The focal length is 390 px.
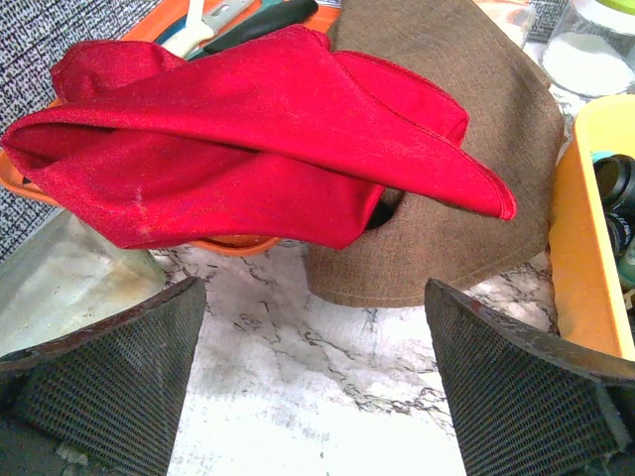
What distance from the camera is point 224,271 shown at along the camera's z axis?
239mm

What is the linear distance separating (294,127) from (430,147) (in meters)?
0.080

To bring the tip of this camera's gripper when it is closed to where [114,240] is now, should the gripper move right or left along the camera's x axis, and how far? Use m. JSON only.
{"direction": "left", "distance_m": 0.077}

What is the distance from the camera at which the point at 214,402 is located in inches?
7.78

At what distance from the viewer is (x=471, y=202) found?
215 mm

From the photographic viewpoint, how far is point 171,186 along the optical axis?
16.7 centimetres

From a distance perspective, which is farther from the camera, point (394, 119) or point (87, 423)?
point (394, 119)

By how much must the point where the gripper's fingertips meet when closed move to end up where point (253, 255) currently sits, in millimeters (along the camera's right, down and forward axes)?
(-34, -8, 96)

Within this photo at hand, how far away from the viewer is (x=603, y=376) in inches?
2.36

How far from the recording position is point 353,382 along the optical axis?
20.5 cm

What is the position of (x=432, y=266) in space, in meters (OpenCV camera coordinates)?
(0.069, 0.016, 0.233)

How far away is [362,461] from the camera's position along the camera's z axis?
184mm

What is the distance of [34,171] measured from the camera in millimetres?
149

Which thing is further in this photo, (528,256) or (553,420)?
(528,256)

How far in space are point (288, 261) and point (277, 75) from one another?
4.27 inches

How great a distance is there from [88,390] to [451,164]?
196 millimetres

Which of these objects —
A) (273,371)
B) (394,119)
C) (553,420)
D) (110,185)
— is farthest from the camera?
(394,119)

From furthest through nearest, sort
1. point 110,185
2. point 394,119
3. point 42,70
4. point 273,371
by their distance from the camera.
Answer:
1. point 42,70
2. point 394,119
3. point 273,371
4. point 110,185

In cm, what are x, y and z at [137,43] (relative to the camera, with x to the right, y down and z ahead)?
(-13.1, -14.3, 28.0)

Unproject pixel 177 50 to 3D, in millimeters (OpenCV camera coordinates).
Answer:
(-127, -172, 350)

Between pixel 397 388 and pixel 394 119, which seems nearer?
pixel 397 388

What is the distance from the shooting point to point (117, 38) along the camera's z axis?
0.347m

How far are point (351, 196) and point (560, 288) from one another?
13.1cm

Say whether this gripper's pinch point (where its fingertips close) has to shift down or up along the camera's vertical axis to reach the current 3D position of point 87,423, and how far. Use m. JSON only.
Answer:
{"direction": "down", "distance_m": 0.019}

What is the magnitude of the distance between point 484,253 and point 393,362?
9.5 cm

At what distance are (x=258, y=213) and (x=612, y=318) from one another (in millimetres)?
156

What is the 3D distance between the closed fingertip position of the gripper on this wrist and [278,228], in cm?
3.6
